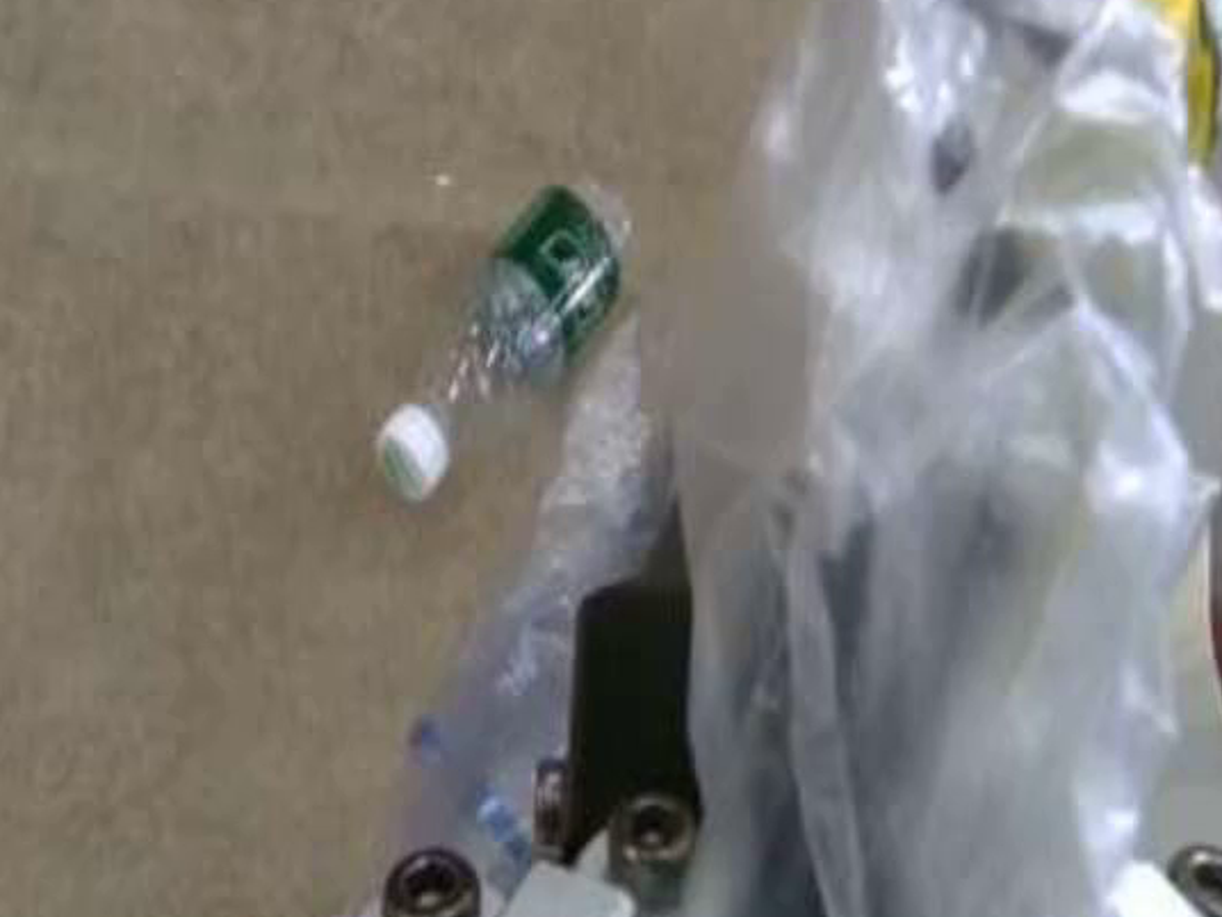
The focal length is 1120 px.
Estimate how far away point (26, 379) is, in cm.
48.8
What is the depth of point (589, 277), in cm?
57.7
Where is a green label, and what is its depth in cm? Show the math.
Location: (561, 245)
Opposite edges: (536, 289), (610, 235)
Size in pixels = sqrt((610 - 536)**2 + (289 - 235)**2) = 92 px
Real size ~ 4.8 cm
Depth = focal length * real size / size in pixels = 1120 * 4.8 / 92 = 58.4 cm
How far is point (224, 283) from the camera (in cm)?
53.2
